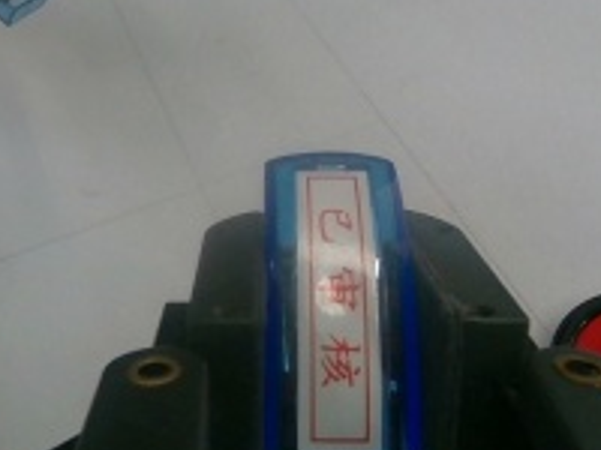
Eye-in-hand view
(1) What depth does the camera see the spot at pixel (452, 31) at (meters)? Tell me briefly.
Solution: From where the picture was taken, the spot at pixel (452, 31) is about 0.350 m away.
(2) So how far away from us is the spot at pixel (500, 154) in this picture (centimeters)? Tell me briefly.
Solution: Relative to the camera, the spot at pixel (500, 154) sits at a depth of 29.6 cm.
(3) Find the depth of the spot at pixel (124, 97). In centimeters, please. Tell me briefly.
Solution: In camera coordinates, the spot at pixel (124, 97) has a depth of 33.2 cm.
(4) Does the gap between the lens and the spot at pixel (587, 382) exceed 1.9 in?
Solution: Yes.
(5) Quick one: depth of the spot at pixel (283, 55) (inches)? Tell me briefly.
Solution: The estimated depth of the spot at pixel (283, 55) from the camera is 13.6 in.
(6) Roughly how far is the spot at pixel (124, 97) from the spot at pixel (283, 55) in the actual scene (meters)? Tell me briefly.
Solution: distance from the spot at pixel (124, 97) to the spot at pixel (283, 55) is roughly 0.086 m
